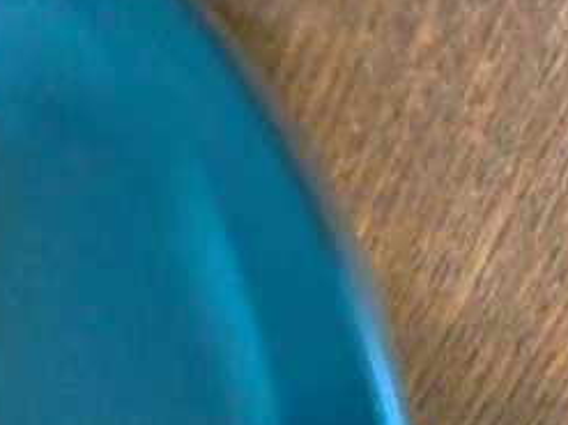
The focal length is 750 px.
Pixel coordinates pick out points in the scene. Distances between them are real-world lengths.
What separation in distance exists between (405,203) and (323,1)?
0.108 ft

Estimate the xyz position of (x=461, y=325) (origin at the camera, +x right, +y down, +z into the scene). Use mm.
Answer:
(27, 18, 117)

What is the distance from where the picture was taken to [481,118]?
0.363ft

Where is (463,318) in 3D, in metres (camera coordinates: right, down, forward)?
(0.027, 0.016, 0.116)

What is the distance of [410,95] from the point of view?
11.4 centimetres

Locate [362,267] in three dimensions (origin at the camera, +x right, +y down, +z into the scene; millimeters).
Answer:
(12, 9, 119)

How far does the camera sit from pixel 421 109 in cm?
11.3

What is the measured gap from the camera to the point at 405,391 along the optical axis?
0.122m

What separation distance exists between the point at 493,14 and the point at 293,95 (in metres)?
0.031

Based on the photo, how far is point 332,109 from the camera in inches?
4.66

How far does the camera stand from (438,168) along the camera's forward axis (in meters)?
0.114

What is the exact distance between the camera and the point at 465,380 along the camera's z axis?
0.118m

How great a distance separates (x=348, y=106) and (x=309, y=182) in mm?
13

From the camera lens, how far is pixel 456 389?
118 mm

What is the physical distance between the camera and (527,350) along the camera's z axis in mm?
114

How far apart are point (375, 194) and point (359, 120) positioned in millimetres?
12
